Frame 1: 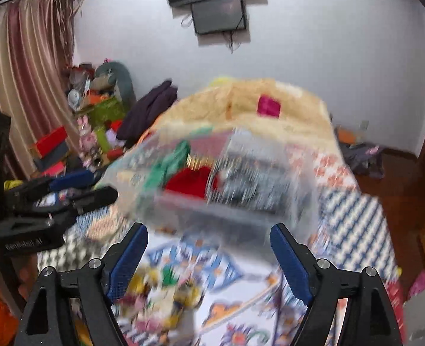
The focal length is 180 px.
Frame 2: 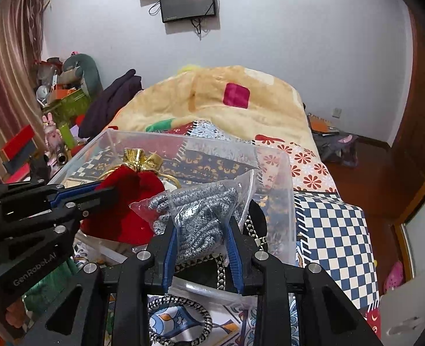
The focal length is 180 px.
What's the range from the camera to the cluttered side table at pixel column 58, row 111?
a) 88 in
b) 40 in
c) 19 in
b) 40 in
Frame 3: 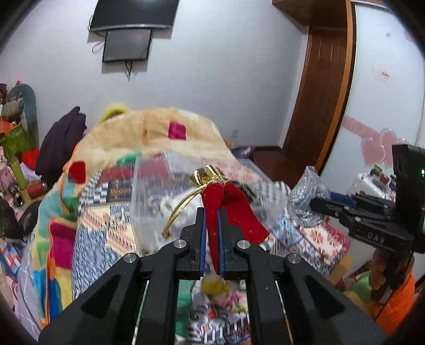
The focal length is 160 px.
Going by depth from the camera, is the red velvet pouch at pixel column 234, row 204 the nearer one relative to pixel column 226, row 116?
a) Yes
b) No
a) Yes
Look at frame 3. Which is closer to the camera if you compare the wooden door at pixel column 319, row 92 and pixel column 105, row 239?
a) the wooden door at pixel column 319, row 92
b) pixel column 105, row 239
b) pixel column 105, row 239
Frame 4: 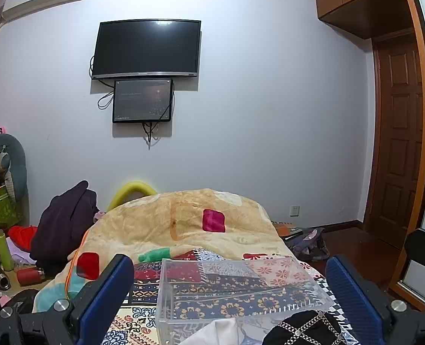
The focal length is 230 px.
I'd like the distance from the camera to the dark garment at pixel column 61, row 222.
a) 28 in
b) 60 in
a) 28 in
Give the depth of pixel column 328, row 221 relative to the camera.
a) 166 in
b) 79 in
b) 79 in
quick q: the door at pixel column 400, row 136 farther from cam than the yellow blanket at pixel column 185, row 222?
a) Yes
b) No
a) Yes
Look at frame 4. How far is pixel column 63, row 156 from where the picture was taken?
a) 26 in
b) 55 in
b) 55 in
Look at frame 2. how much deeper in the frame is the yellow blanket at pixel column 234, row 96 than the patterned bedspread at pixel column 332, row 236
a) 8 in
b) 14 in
b) 14 in
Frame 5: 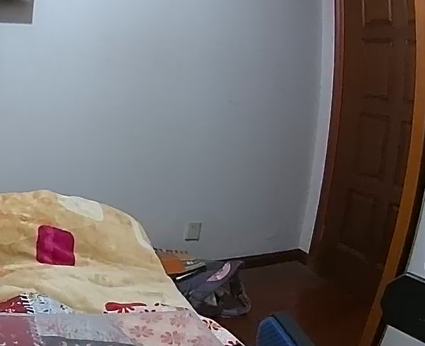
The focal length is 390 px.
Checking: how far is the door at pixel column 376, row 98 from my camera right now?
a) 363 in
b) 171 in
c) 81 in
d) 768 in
c) 81 in
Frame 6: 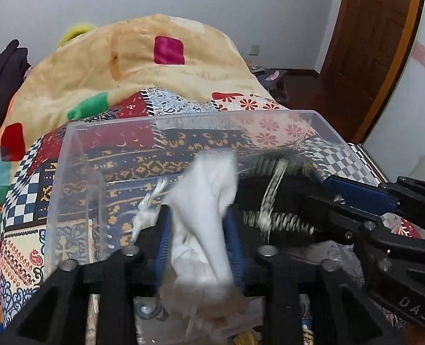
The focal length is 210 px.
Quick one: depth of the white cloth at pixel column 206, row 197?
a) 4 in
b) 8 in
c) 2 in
a) 4 in
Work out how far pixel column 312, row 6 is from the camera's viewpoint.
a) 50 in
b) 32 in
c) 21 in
a) 50 in
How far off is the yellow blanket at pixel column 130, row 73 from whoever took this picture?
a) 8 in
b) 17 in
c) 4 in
b) 17 in
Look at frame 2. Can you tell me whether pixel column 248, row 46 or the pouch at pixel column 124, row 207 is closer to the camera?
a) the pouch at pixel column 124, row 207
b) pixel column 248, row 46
a) the pouch at pixel column 124, row 207
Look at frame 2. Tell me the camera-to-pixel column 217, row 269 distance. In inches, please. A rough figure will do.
5 in
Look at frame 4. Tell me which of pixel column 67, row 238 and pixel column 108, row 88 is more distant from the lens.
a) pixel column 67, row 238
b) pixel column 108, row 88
b) pixel column 108, row 88
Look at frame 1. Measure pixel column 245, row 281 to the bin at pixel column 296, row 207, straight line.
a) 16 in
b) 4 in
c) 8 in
b) 4 in
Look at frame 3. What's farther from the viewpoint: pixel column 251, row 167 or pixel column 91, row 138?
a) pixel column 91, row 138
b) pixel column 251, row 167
a) pixel column 91, row 138
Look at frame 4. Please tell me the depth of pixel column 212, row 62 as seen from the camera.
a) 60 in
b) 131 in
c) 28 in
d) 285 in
a) 60 in
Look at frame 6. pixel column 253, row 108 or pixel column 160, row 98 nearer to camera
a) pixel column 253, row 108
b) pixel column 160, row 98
b) pixel column 160, row 98
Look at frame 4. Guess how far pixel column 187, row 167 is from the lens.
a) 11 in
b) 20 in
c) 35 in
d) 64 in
d) 64 in
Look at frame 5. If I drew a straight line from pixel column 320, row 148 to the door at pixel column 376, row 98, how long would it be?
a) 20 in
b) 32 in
a) 20 in
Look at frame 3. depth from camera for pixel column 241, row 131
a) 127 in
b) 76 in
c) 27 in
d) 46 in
b) 76 in
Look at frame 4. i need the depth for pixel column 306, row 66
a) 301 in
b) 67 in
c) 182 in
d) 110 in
b) 67 in
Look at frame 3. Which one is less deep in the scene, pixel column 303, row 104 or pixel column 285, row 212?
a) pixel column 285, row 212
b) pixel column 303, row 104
a) pixel column 285, row 212
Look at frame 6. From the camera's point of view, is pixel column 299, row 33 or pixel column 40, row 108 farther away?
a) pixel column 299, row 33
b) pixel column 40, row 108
a) pixel column 299, row 33
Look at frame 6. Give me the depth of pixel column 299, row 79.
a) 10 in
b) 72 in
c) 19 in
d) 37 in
b) 72 in
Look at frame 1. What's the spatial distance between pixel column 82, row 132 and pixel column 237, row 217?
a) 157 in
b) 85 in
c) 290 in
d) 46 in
d) 46 in
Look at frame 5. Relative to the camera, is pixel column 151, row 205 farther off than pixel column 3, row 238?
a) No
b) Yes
b) Yes
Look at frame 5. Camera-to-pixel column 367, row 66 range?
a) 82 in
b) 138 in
a) 82 in
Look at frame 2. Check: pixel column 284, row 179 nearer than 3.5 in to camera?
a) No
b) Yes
a) No
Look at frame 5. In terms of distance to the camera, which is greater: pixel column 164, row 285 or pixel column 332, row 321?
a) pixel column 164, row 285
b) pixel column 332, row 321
b) pixel column 332, row 321
